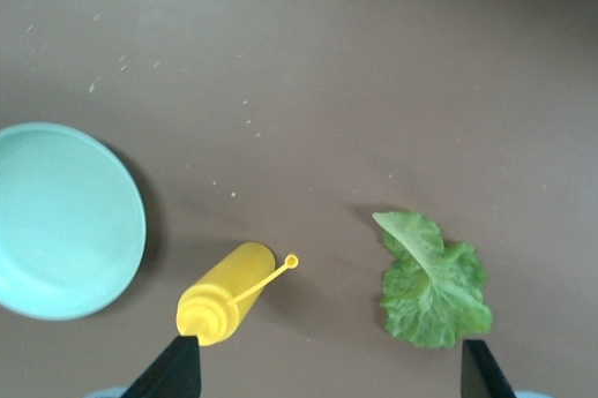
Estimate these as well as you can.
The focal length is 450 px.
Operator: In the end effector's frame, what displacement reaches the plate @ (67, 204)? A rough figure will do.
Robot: Left by 30 cm, up by 1 cm and forward by 30 cm
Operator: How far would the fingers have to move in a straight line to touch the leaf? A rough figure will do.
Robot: 31 cm
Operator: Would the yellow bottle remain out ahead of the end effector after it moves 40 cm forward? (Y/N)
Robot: N
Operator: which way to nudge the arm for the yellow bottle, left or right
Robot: Left
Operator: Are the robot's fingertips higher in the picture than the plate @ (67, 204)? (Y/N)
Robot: N
